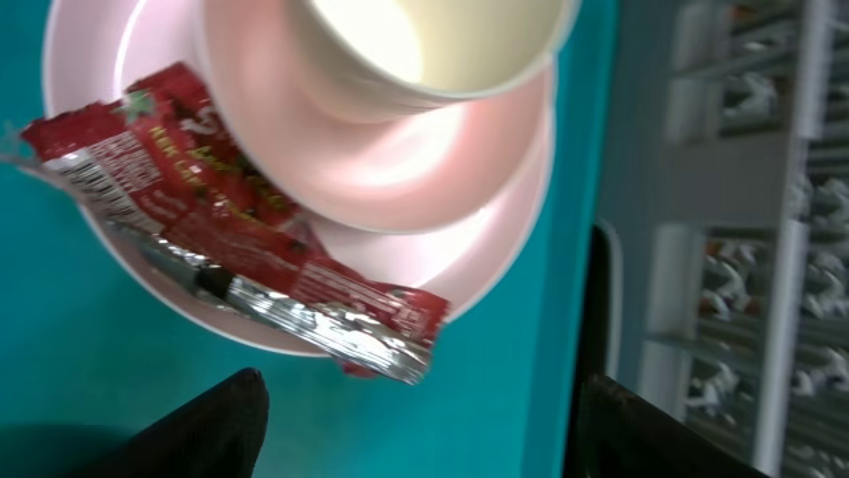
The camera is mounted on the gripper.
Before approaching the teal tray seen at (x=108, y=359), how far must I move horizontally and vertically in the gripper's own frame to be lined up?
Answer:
Left 11.5 centimetres and down 3.5 centimetres.
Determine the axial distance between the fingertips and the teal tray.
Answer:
4.9 centimetres.
